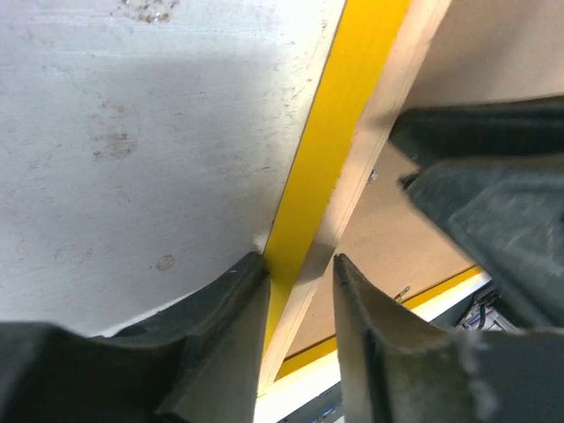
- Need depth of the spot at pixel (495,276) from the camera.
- 9.4 centimetres
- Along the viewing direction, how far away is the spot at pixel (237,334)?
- 10.1 centimetres
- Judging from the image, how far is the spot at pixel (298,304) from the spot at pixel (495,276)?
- 8.5 centimetres
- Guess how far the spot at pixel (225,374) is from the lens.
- 9.0 centimetres
